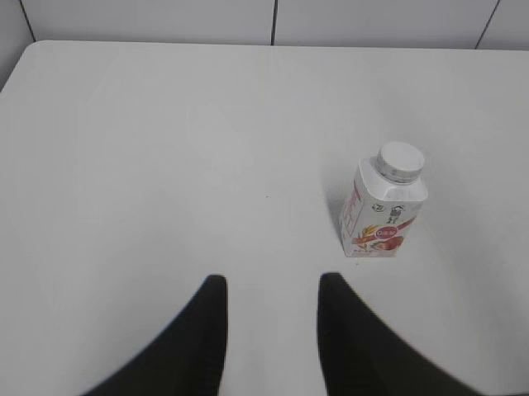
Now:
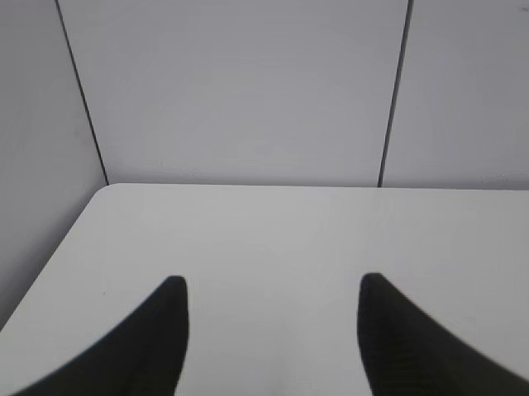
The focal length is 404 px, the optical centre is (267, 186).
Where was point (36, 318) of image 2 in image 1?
[135, 115]
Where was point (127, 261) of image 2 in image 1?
[195, 91]
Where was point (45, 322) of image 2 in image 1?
[142, 118]
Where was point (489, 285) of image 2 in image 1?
[456, 139]
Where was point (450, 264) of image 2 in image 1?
[432, 123]
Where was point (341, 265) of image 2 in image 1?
[351, 114]
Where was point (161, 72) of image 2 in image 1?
out of view
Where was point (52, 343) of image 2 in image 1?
[149, 130]
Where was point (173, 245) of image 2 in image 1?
[227, 85]
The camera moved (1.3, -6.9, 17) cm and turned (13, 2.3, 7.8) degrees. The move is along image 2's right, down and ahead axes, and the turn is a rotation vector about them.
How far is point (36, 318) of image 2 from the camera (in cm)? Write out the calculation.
In image 1: (135, 115)
Lens distortion: small
With the camera's turn undone = (135, 115) rotated by (-13, -2.3, -7.8) degrees = (116, 227)
Shift in y = 227 - 318 = -91 px
Pixels from centre = 227 - 186 = 41 px
Depth = (focal length * move down - pixels from centre * move ahead) / shift = (404 * (-6.9) - 41 * 17) / (-91) = (-2787.6 - 697) / (-91) = -3484.6 / (-91) = 38.3 cm
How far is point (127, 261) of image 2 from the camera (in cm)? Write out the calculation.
In image 1: (195, 91)
Lens distortion: small
With the camera's turn undone = (195, 91) rotated by (-13, -2.3, -7.8) degrees = (174, 195)
Shift in y = 195 - 261 = -66 px
Pixels from centre = 195 - 186 = 9 px
Depth = (focal length * move down - pixels from centre * move ahead) / shift = (404 * (-6.9) - 9 * 17) / (-66) = (-2787.6 - 153) / (-66) = -2940.6 / (-66) = 44.6 cm
